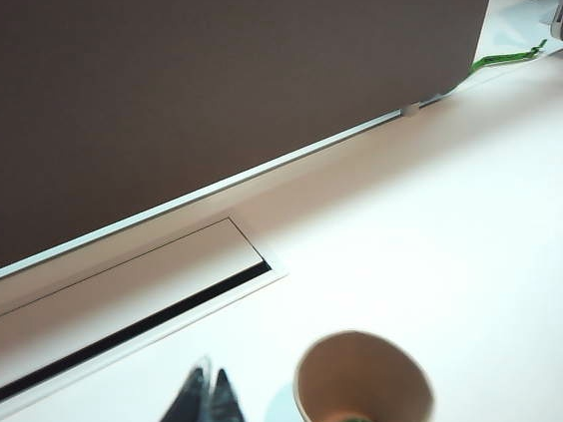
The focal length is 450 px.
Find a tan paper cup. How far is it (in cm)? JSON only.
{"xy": [353, 374], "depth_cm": 29.2}
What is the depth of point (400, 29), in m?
0.523
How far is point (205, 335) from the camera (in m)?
0.392
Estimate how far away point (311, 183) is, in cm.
54.0
